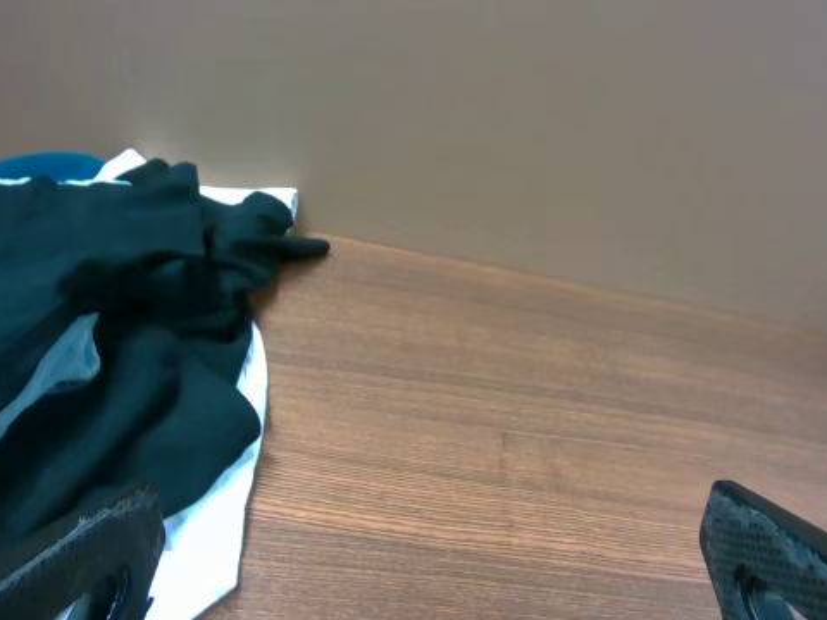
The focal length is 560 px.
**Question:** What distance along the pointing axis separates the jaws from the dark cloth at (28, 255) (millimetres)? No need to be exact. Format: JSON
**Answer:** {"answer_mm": 211}

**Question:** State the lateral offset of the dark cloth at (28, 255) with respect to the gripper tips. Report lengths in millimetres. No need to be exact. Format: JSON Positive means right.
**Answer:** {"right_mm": -221}

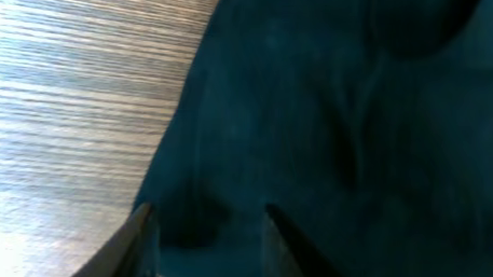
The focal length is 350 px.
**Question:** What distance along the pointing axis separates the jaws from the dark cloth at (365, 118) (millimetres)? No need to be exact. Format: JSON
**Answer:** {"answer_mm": 54}

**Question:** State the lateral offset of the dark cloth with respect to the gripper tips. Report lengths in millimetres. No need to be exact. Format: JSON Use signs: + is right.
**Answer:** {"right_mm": 63}

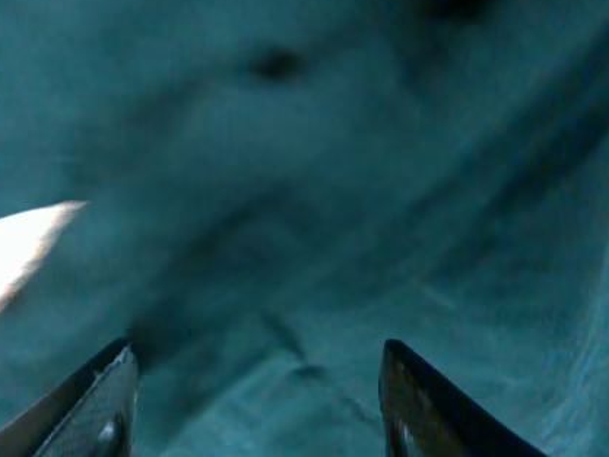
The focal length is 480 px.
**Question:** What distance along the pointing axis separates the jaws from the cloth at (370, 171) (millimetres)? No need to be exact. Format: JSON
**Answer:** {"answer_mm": 58}

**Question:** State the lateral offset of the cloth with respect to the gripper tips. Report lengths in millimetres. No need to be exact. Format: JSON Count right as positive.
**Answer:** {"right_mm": 32}

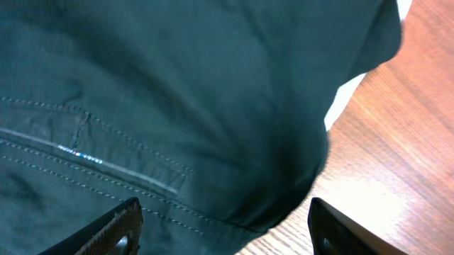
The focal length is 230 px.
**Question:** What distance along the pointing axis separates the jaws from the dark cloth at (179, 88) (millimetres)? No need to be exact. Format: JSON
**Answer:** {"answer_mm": 115}

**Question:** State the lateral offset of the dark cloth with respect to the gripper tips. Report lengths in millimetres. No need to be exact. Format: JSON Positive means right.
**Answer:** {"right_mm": -39}

